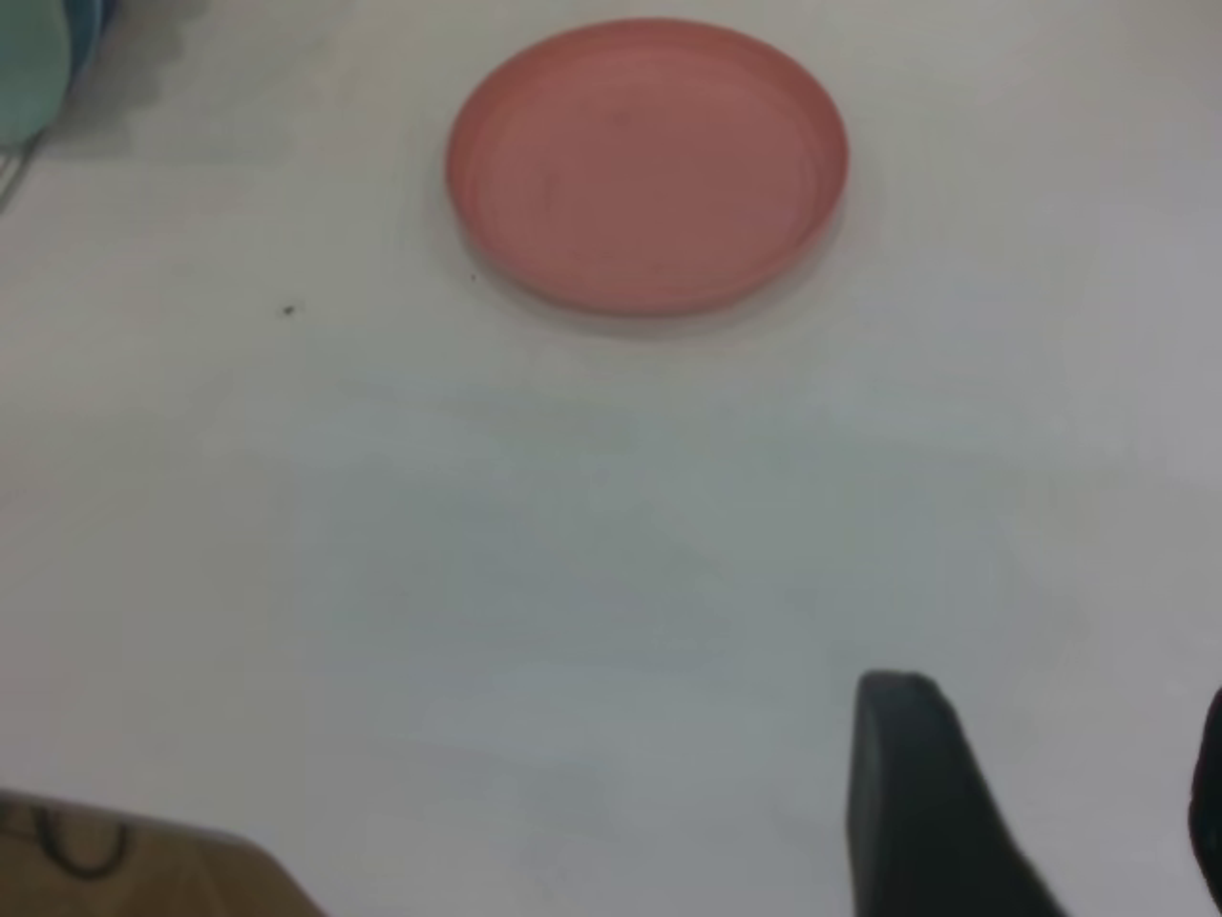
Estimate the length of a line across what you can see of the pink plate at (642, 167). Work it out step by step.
Real size ≈ 20.1 cm
Opposite edges: (447, 167), (846, 167)
Size in pixels = 846 - 447 = 399 px
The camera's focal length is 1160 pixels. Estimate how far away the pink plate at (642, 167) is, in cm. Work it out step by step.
Depth = focal length · real size / size in pixels = 1160 · 20.1 / 399 = 58.4 cm
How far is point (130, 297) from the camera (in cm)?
57.4
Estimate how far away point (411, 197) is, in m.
0.602
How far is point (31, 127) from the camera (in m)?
0.617
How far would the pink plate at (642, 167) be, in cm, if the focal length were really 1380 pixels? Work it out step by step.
Depth = focal length · real size / size in pixels = 1380 · 20.1 / 399 = 69.5 cm
